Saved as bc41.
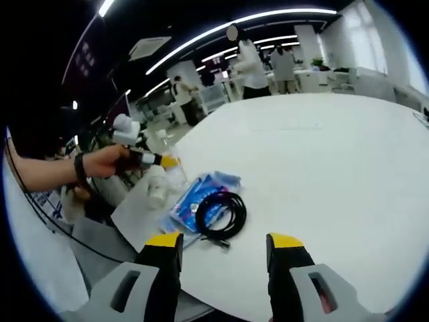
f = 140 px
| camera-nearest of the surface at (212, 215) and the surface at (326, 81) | The surface at (212, 215) |
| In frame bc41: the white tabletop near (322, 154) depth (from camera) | 32.3 centimetres |
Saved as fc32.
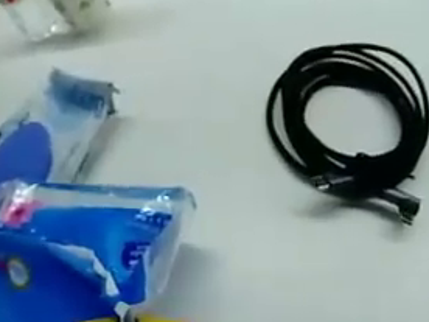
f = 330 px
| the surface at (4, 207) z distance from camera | 15.4 centimetres |
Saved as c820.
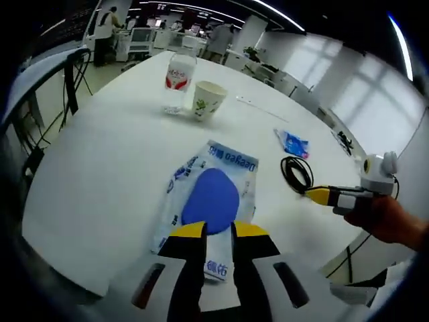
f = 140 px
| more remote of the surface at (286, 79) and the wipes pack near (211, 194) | The surface at (286, 79) |
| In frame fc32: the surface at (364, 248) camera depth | 15.8 centimetres |
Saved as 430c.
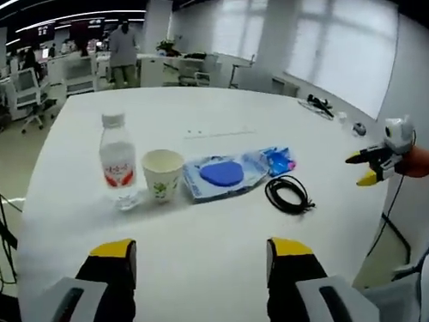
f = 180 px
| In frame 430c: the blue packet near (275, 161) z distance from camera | 50.9 centimetres |
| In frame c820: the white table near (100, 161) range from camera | 16.9 centimetres |
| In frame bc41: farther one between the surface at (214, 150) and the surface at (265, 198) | The surface at (214, 150) |
